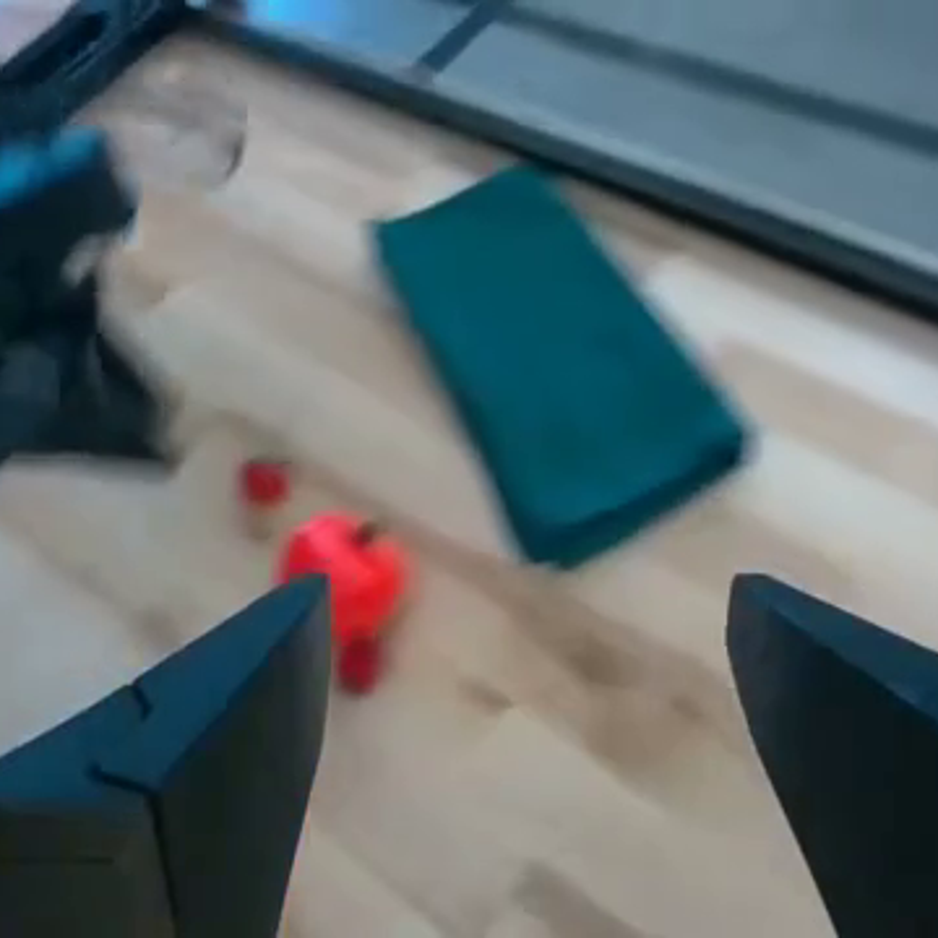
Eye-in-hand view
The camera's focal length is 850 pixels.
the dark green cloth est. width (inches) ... 4.4
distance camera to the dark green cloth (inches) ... 16.3
